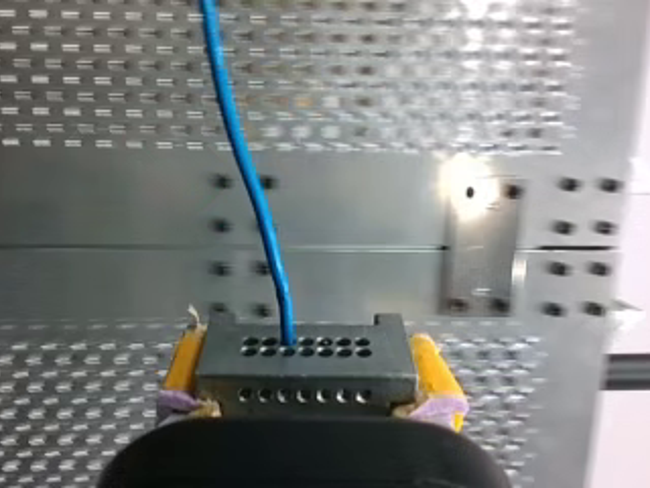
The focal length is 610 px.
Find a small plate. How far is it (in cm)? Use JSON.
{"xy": [480, 249], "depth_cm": 43.5}
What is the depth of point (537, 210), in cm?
43.6
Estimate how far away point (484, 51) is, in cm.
41.2
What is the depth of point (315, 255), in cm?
43.2
